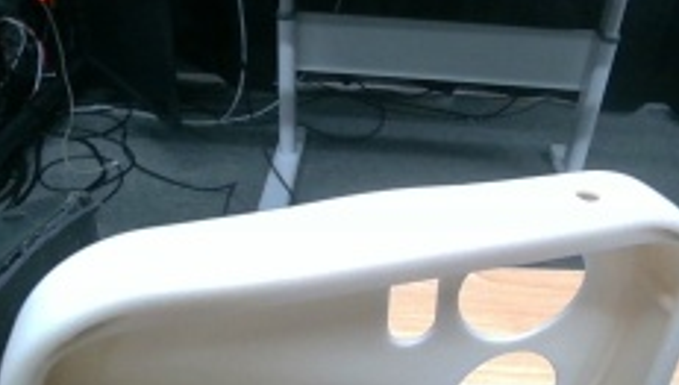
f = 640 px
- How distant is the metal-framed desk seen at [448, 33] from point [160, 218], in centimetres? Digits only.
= 82
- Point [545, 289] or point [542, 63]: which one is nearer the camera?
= point [545, 289]
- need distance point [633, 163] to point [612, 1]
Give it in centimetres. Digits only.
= 54
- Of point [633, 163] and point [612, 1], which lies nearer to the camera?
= point [612, 1]
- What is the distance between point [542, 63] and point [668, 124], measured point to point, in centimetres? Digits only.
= 67
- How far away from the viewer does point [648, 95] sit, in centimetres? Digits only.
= 198
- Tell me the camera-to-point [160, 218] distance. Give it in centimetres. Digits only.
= 148
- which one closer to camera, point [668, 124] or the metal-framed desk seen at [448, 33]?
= metal-framed desk seen at [448, 33]
